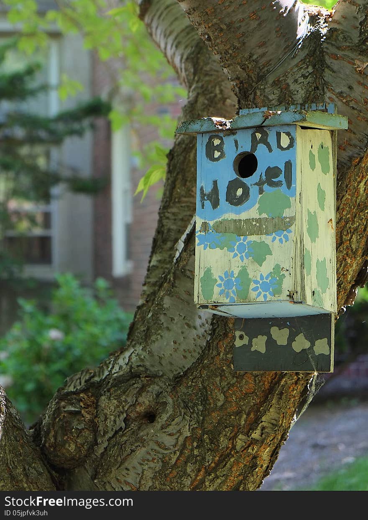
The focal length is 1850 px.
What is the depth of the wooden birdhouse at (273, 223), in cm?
260.4
